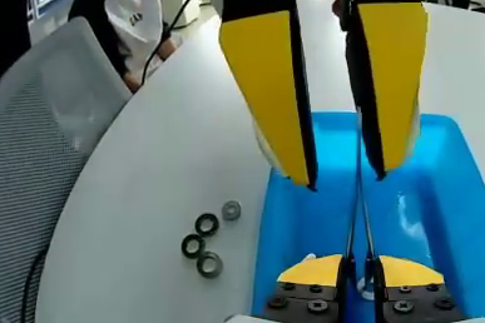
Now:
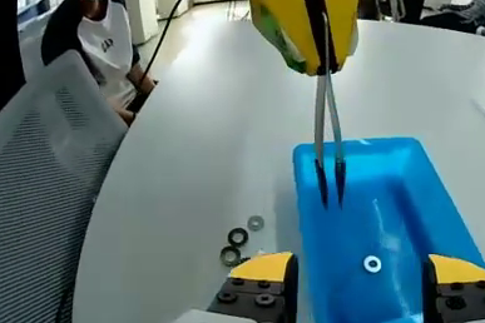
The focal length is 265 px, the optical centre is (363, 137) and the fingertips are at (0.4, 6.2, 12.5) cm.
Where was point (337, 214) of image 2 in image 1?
[344, 206]
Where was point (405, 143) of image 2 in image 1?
[440, 124]
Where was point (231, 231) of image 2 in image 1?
[199, 217]
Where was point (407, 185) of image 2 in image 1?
[437, 181]
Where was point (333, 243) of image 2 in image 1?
[332, 240]
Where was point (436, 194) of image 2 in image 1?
[475, 196]
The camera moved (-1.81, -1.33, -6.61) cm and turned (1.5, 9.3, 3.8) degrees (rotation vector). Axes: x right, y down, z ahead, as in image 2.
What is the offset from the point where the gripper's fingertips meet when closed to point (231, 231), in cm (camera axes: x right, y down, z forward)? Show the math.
In image 1: (199, 217)
Lens distortion: large, but it has little effect on this depth
Without the rotation = (199, 217) rotated by (-1.5, -9.3, -3.8) degrees = (137, 249)
Disparity in x = 137 - 231 = -94 px
Pixels from centre = 137 - 363 = -226 px
Depth = (focal length × move right - pixels from centre × move ahead) / disparity = (265 × (-1.81) - (-226) × (-6.61)) / (-94) = (-479.65 - 1493.86) / (-94) = -1973.51 / (-94) = 21.0 cm
Right of the camera ≈ -12.1 cm
Down from the camera ≈ 8.6 cm
From the fingertips = (right, down, depth) - fingertips = (-12.1, 8.6, 21.0) - (0.4, 6.2, 12.5) = (-12.5, 2.4, 8.5) cm
Between the fingers? no
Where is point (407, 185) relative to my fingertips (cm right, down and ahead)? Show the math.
In image 1: (437, 181)
Lens distortion: too large to triangulate
Depth by eye ≈ 26.7 cm
Right of the camera ≈ 4.5 cm
Down from the camera ≈ 5.0 cm
From the fingertips = (right, down, depth) - fingertips = (4.5, 5.0, 26.7) - (0.4, 6.2, 12.5) = (4.1, -1.2, 14.2) cm
Between the fingers? no
